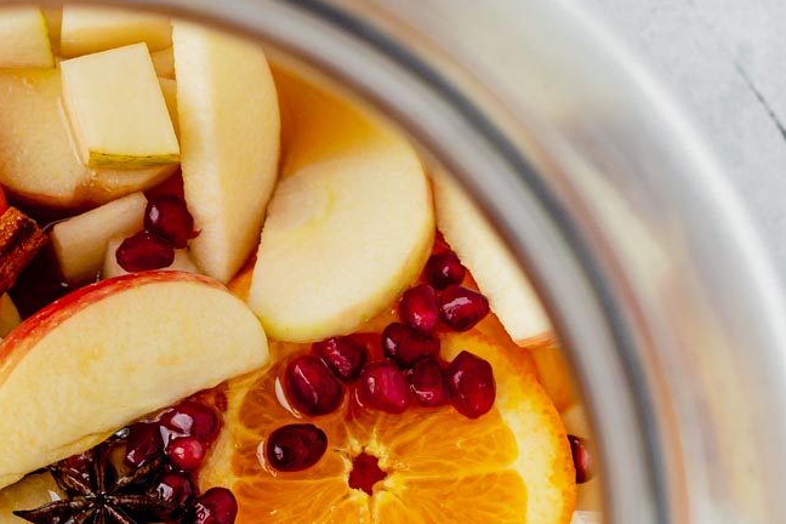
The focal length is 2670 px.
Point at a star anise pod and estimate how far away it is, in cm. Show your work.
Pixel: (101, 505)
Endpoints: (18, 518), (160, 472)
Size in the image = √((160 − 18)² + (518 − 472)²) = 149 px
Actual size ≈ 2.8 cm
Depth = focal length × actual size / size in the image = 2670 × 2.8 / 149 = 50.2 cm
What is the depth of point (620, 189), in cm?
43.0
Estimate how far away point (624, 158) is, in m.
0.433
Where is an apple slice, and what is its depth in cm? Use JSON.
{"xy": [95, 374], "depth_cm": 48.7}
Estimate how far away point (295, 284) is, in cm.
49.3
